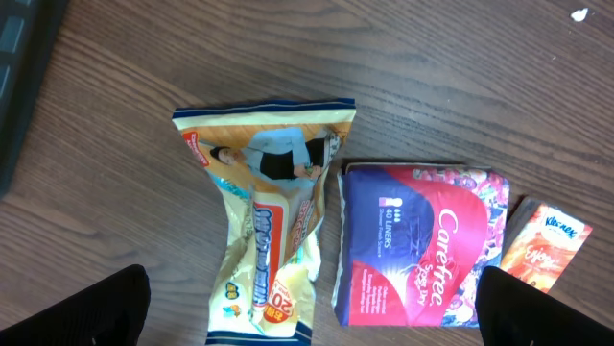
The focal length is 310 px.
**Question:** How far away from the viewer does the snack bag located at (265,144) sit?
**Answer:** 8.6 inches

**Question:** how far do I still have to push forward to be even with the pad packet located at (425,211)
**Answer:** 4.8 inches

**Question:** Is the snack bag located at (265,144) rightward of where the gripper currently is? Return a boolean.
**Answer:** false

**Question:** left or right of the gripper, the pad packet located at (425,211)?
**Answer:** right

